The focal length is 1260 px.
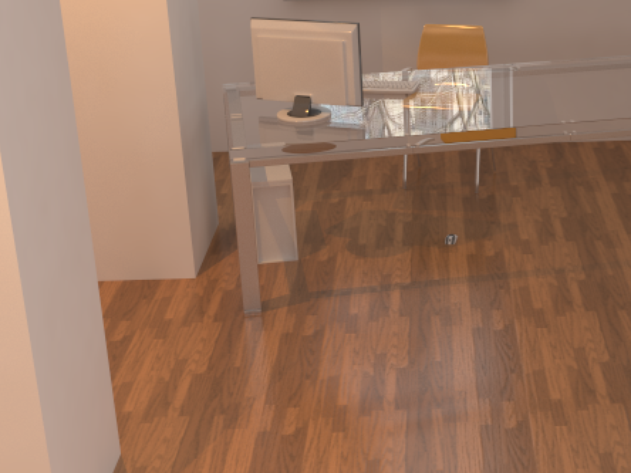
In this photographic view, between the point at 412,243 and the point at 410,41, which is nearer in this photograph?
the point at 412,243

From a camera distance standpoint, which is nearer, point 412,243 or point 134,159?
point 134,159

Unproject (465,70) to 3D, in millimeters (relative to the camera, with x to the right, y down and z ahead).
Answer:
(753, -837, 6287)

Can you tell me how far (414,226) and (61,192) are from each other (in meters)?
2.77

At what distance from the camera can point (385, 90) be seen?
5.93 metres

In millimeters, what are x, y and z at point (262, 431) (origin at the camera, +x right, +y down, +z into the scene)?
(-188, 701, 4599)

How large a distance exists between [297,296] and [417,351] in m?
0.79

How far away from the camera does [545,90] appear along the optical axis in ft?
19.2

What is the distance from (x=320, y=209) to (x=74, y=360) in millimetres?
2845

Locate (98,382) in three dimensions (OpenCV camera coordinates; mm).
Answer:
(-709, 482, 4270)

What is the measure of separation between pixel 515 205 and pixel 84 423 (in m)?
3.14

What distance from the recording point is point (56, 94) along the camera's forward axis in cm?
388

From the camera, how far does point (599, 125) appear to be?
5371 millimetres

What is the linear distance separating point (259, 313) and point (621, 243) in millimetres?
1806

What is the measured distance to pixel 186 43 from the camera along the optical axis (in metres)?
5.88

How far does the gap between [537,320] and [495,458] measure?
1.11 meters

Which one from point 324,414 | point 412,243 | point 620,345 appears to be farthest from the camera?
point 412,243

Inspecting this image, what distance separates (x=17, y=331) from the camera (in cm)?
358

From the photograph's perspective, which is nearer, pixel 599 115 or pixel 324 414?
pixel 324 414

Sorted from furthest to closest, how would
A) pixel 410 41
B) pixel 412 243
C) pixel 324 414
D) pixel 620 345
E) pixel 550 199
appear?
pixel 410 41 → pixel 550 199 → pixel 412 243 → pixel 620 345 → pixel 324 414

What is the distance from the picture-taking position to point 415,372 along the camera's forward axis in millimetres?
4925

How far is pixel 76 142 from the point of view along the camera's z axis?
13.4ft

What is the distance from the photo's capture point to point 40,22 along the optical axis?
375 cm
